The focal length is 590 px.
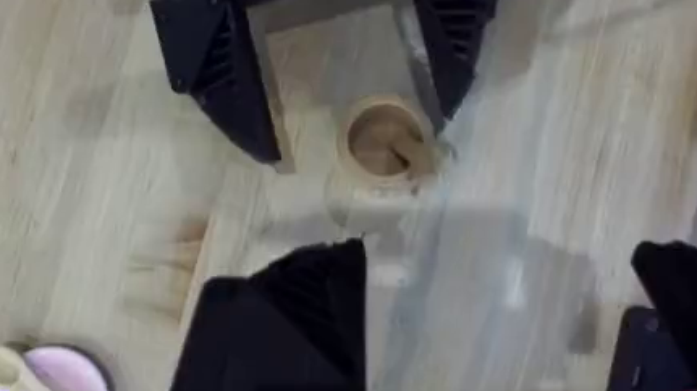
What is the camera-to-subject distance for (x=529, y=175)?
398 millimetres

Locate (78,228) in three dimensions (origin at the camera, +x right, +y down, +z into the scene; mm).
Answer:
(-185, 23, 410)

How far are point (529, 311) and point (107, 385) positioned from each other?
28.5cm

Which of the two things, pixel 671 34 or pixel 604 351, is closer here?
pixel 604 351

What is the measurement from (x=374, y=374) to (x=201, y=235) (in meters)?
0.150

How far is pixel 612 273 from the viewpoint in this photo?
1.266 ft

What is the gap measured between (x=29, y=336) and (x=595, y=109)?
1.362 ft

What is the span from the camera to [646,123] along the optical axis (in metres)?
0.398

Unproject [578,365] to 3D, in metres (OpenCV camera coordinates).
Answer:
(0.151, 0.112, 0.379)

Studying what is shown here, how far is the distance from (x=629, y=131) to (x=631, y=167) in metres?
0.025

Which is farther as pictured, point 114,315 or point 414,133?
point 114,315

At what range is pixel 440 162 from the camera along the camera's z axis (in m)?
0.402

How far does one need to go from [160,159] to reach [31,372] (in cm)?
16.0

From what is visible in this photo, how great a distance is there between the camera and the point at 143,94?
41.9cm

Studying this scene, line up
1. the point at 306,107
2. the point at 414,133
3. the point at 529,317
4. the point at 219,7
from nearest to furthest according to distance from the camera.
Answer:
the point at 219,7
the point at 414,133
the point at 529,317
the point at 306,107

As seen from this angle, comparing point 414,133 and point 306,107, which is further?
point 306,107

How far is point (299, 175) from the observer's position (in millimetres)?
406

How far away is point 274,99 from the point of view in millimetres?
414

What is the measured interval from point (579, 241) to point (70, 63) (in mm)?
374

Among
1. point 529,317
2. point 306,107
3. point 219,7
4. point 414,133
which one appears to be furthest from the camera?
point 306,107

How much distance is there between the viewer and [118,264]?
1.329ft

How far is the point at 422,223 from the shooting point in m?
0.398

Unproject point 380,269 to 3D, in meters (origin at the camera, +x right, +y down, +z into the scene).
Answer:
(0.022, 0.050, 0.395)
